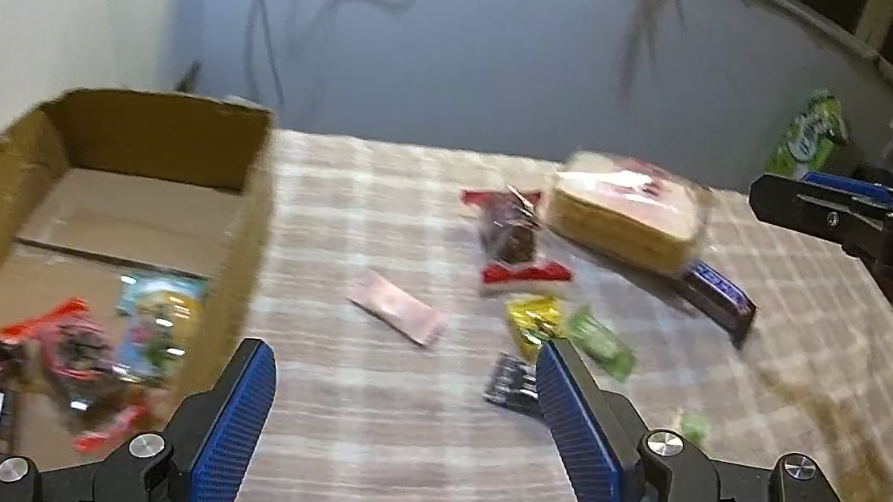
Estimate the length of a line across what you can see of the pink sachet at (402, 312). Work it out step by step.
Real size ≈ 5.0 cm
Edge pixels: (358, 285), (439, 335)
Size in pixels = √((439 - 358)² + (335 - 285)²) = 95 px
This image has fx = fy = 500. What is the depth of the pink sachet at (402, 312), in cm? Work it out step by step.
Distance from the camera = focal length × real size / size in pixels = 500 × 5.0 / 95 = 26.3 cm
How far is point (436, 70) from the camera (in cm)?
75.3
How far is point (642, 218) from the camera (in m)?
0.29
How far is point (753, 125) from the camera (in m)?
0.81
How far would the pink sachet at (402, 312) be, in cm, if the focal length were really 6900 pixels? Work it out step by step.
Distance from the camera = focal length × real size / size in pixels = 6900 × 5.0 / 95 = 363.2 cm
